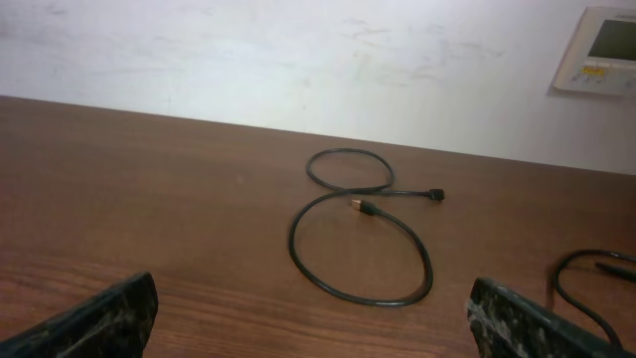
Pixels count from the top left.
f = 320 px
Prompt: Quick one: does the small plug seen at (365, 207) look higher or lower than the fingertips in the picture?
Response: higher

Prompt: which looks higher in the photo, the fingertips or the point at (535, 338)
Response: the fingertips

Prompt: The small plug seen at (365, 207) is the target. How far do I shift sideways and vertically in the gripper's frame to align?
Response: right by 0.062 m, down by 0.137 m

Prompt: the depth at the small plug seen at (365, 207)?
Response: 0.417 m

